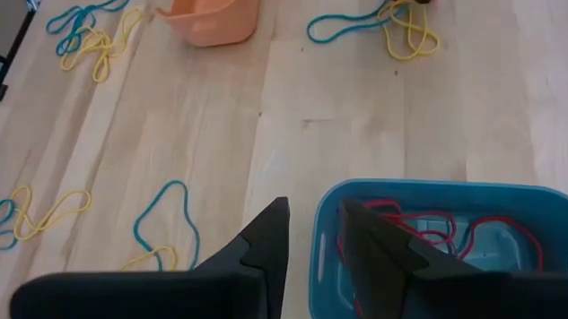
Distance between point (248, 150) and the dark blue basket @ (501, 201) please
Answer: 209 millimeters.
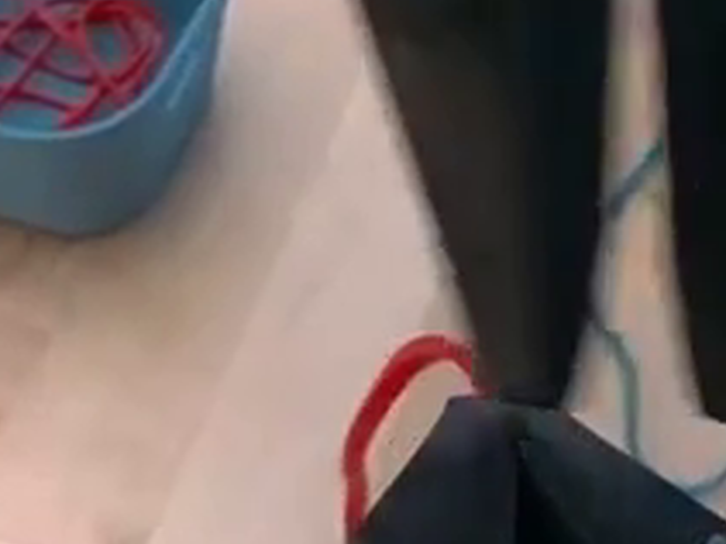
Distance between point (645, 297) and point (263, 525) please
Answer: 130 millimeters.
